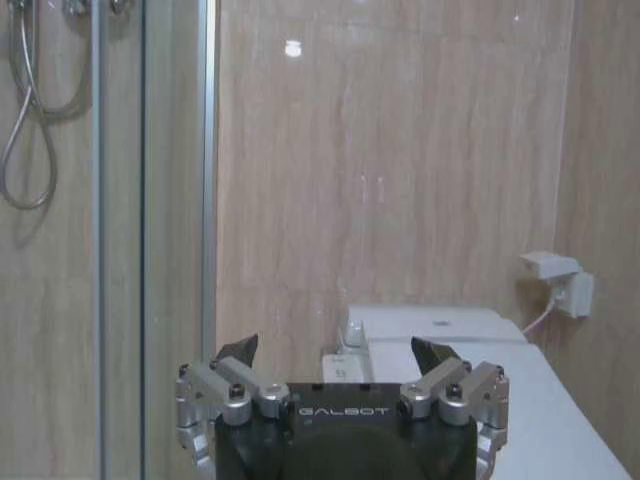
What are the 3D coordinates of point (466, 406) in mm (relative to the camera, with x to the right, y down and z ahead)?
(59, 49, 132)

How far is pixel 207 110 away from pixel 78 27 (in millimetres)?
390

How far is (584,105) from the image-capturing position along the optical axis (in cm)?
92.8

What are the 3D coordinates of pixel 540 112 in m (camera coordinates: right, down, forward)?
(0.677, -0.315, 0.998)

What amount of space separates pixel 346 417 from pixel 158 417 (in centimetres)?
77.8

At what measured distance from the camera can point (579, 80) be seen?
947mm

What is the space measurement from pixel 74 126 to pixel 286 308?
706 millimetres

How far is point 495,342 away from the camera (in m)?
0.69

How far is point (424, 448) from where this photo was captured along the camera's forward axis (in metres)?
0.12

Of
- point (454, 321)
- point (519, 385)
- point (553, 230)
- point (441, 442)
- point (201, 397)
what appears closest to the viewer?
point (441, 442)

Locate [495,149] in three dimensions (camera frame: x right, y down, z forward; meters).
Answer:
(0.529, -0.225, 0.988)

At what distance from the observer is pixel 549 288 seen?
3.363ft

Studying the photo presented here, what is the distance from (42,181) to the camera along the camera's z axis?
887 millimetres

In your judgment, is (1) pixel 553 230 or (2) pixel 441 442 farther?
(1) pixel 553 230

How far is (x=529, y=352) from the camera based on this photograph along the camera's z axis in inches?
26.88

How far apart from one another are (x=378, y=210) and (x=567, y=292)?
0.55 meters

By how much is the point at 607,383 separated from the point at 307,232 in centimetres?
85.0

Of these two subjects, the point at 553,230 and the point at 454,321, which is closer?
the point at 454,321

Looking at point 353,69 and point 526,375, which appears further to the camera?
point 353,69

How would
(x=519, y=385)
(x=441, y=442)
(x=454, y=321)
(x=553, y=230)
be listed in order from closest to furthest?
(x=441, y=442), (x=519, y=385), (x=454, y=321), (x=553, y=230)

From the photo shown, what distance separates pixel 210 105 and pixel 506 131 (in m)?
0.88

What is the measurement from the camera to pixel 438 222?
0.98 m

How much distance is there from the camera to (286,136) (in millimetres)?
942
